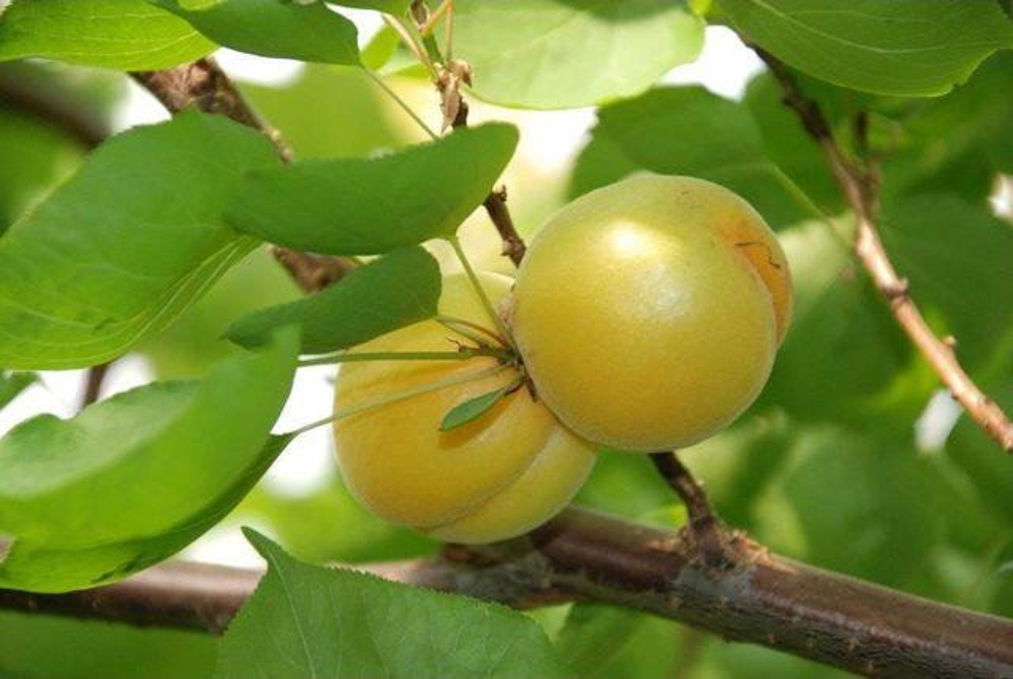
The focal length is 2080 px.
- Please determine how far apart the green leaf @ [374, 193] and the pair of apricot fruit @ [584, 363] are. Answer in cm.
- Approximately 5.1 cm.
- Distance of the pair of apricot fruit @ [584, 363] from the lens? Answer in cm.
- That's 34.0 cm.
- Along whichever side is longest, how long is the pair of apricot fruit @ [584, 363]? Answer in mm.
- 82 mm end to end.
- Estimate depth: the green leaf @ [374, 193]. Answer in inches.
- The green leaf @ [374, 193] sits about 12.2 in away.
